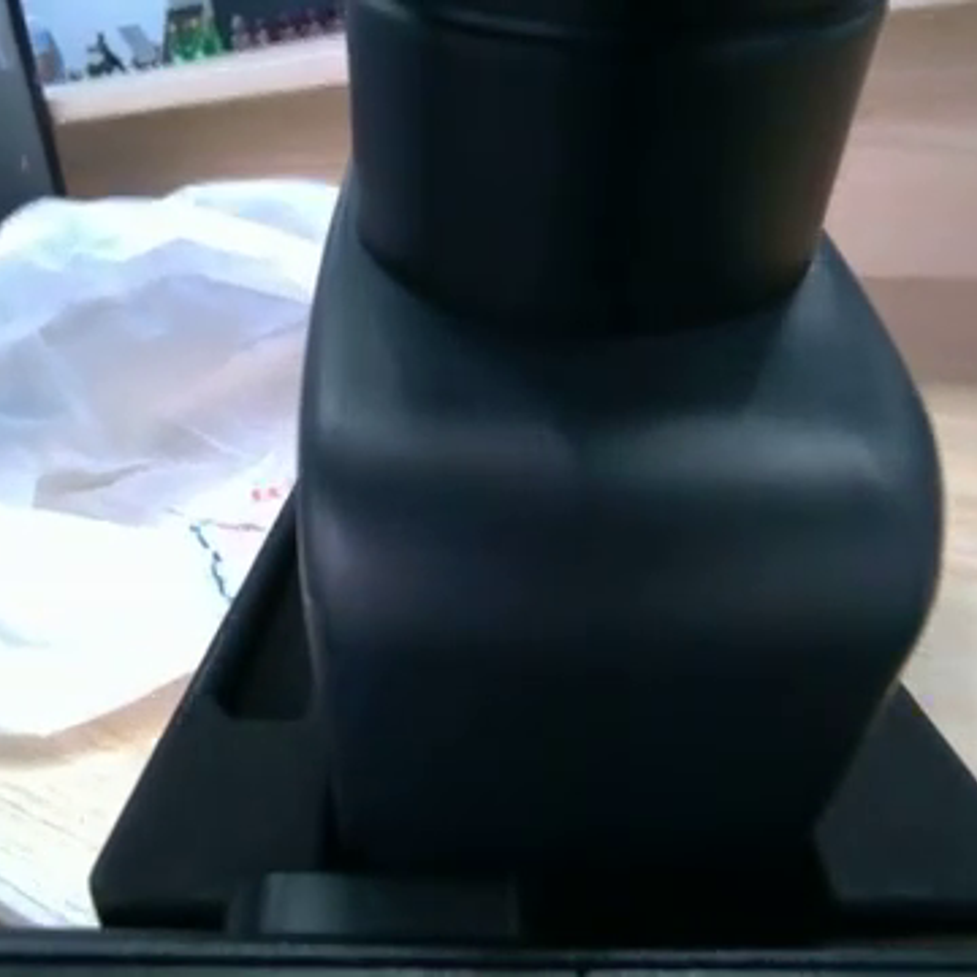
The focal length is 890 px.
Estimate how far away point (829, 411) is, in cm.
5.4
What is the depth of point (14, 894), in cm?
27.2
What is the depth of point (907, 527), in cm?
5.2
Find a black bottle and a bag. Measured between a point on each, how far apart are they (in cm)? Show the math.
Black bottle: at (622, 500), depth: about 5.1 cm
Bag: at (55, 403), depth: about 48.7 cm
Offset across the image: about 23.2 cm
Depth offset = 48.7 - 5.1 = 43.6 cm
Straight-line distance = sqrt(offset across the image^2 + depth offset^2) = sqrt(23.2^2 + 43.6^2) = 49.4 cm
